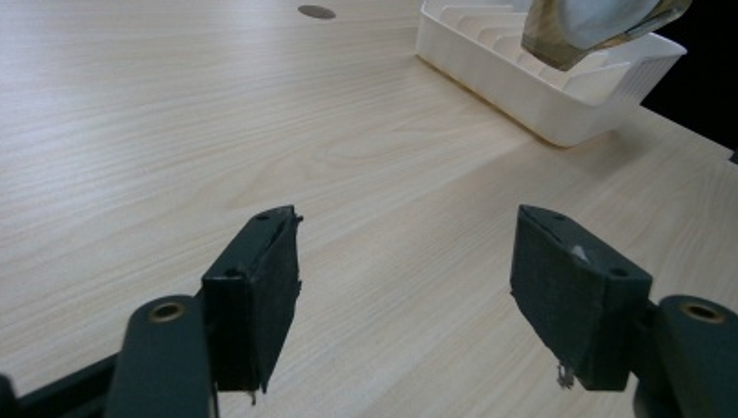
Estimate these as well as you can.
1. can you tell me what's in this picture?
a pale wood-grain tabletop seen between two dark gripper fingers, with a white slotted plastic rack near the top right and part of a brownish object with a pale grey middle above it.
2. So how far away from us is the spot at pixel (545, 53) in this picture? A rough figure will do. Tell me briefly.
The camera is separated from the spot at pixel (545, 53) by 29 cm.
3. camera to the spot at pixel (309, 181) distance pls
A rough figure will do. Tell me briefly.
The spot at pixel (309, 181) appears at a camera distance of 26 cm.
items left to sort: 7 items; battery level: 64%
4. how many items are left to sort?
7 items
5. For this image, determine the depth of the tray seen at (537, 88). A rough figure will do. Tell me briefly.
Along the camera's viewing axis, the tray seen at (537, 88) is 35 cm out.
